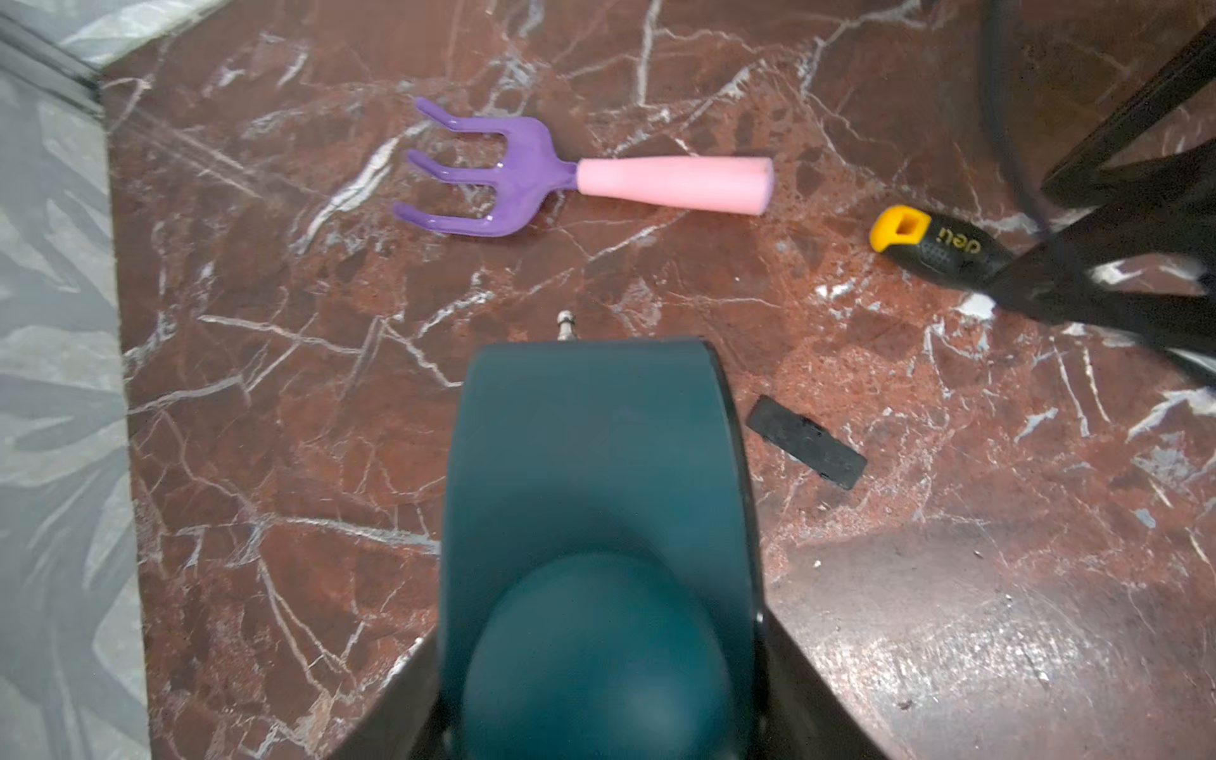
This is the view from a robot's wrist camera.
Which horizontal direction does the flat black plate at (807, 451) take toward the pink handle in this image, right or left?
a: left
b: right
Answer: a: left
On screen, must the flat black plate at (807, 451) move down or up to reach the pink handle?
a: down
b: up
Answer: b: up
